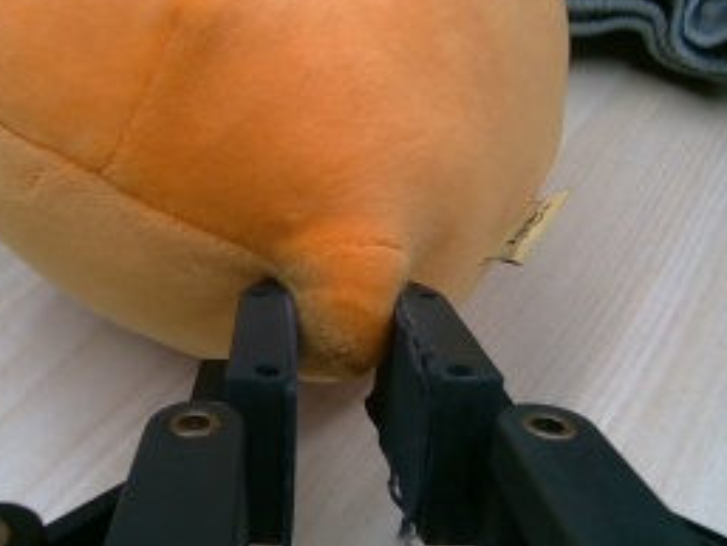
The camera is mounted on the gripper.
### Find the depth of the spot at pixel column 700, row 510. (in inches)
5.5 inches.

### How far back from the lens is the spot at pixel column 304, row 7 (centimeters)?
9.5 centimeters.

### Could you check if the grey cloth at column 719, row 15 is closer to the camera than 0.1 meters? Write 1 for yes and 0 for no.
0

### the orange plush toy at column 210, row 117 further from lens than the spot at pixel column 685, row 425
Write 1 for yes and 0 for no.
0

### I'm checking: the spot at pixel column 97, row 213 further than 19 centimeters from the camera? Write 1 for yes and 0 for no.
0

